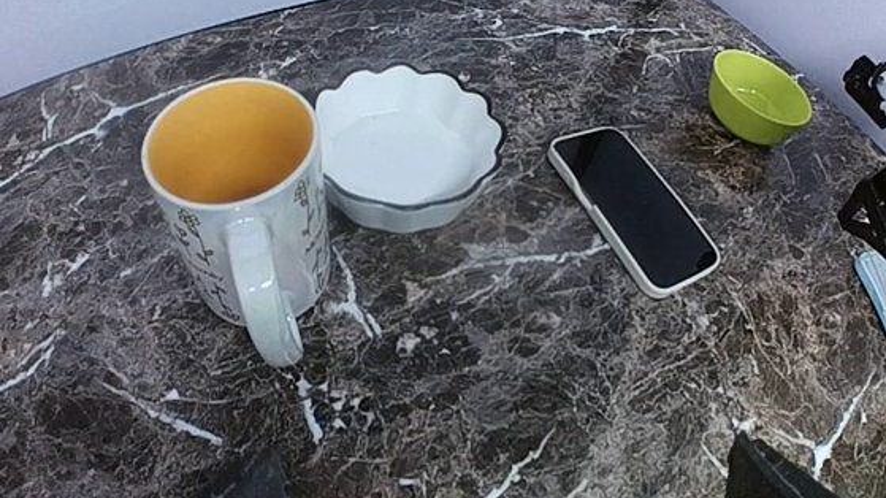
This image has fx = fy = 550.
Scanning the photo bottom row first and moving up, which gets encountered earlier, the flowered mug or the pale-edged phone?
the pale-edged phone
Which way should the camera pan to bring the pale-edged phone to the middle of the frame: right or left?
right
Suppose a gust pushed the pale-edged phone rightward in the camera's view. Would that bring it nearer to the flowered mug side to side?
no
In standard image coordinates, is the x value of the flowered mug less than half the image width?
yes
